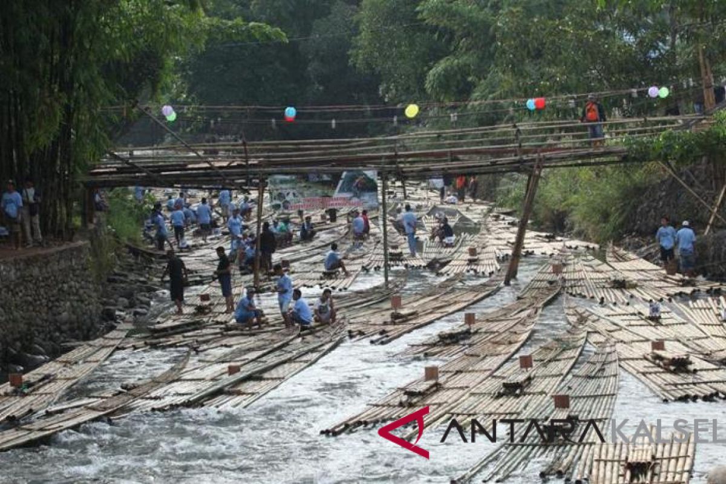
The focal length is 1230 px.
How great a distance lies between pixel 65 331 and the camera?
22.8 metres

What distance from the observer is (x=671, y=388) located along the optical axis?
16.0 meters

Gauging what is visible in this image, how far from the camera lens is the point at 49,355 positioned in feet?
69.9

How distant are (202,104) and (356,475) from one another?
149 feet

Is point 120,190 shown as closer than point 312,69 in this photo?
Yes

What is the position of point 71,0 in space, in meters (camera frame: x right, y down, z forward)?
(-5.31, -4.41, 22.39)

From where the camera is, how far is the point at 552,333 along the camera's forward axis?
21.6m

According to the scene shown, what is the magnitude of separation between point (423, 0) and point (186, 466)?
39887mm

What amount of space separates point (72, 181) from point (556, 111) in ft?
55.2

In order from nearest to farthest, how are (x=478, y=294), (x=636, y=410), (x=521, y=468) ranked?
(x=521, y=468)
(x=636, y=410)
(x=478, y=294)

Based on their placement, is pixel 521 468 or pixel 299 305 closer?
pixel 521 468

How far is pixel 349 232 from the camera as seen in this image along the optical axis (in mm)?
39219

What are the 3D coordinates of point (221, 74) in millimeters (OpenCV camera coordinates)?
(-6606, -7851, 57438)

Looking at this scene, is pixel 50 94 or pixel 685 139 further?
pixel 685 139

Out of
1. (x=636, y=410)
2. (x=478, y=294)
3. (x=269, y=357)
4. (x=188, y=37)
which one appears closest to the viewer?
(x=636, y=410)

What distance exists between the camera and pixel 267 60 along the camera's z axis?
190ft

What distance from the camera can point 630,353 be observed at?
18.3m

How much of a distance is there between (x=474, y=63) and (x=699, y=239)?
2020 centimetres

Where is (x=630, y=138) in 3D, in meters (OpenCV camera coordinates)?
(6.02, -2.33, 27.70)

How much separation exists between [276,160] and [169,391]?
34.3 ft

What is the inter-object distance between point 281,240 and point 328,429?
21643 millimetres

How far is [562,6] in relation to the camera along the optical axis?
44.7m

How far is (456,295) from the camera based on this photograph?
87.1 feet
